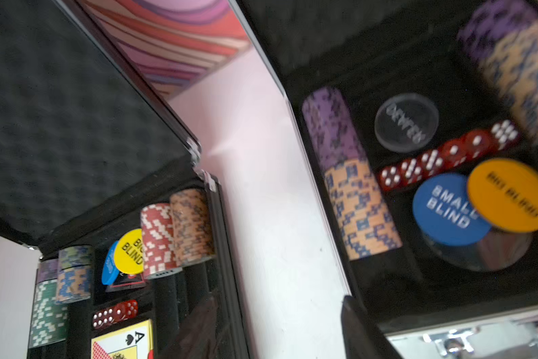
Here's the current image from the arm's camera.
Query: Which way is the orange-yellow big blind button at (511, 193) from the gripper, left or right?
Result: Right
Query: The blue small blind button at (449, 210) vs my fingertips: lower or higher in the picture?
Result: Higher
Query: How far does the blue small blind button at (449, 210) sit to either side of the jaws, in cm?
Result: 12.7 centimeters to the right
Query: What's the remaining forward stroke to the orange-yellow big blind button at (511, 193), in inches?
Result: Around 3.0 inches
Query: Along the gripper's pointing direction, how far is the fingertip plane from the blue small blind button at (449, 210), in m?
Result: Around 0.081 meters
